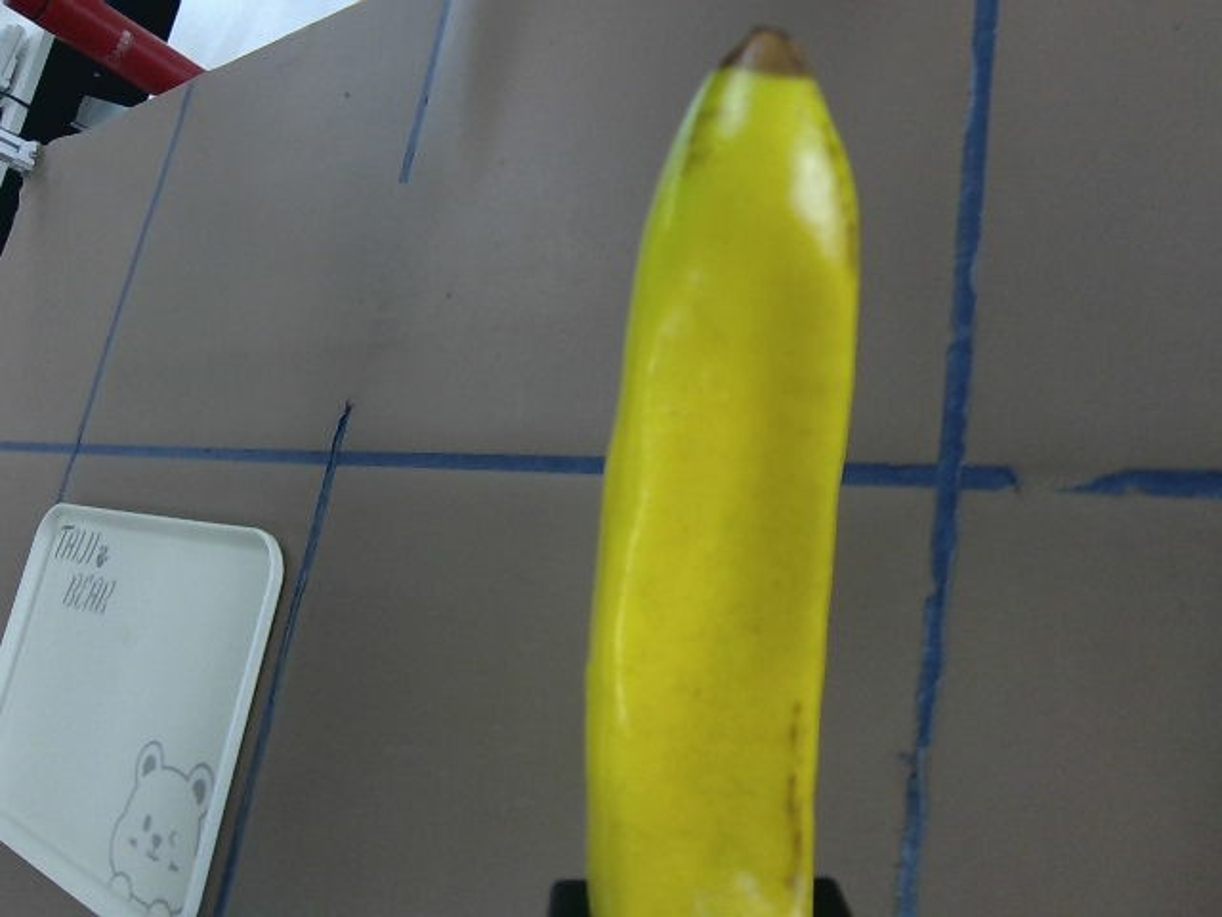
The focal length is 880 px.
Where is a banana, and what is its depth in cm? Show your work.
Location: (736, 386)
Edges: (608, 467), (839, 485)
Apparent size = √((839 − 608)² + (485 − 467)²) = 232 px
Real size ≈ 3.0 cm
Distance from the camera = focal length × real size / apparent size = 880 × 3.0 / 232 = 11.4 cm
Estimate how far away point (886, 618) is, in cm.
34.9
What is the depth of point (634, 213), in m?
0.493
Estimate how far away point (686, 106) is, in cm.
49.2
